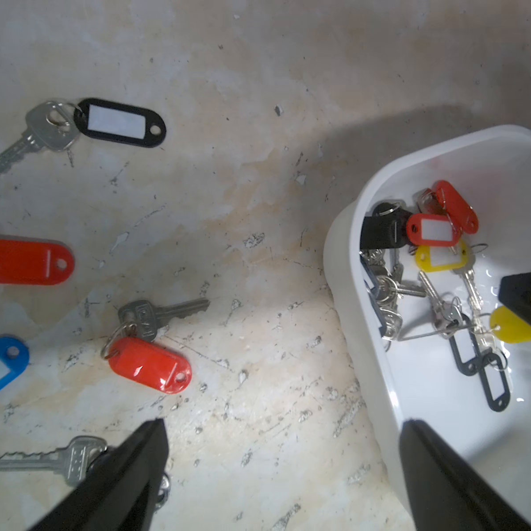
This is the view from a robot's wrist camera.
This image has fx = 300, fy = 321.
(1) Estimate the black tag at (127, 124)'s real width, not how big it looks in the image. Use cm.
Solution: About 2.2 centimeters.
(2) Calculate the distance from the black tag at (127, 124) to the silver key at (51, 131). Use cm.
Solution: Looks like 4.0 centimeters.
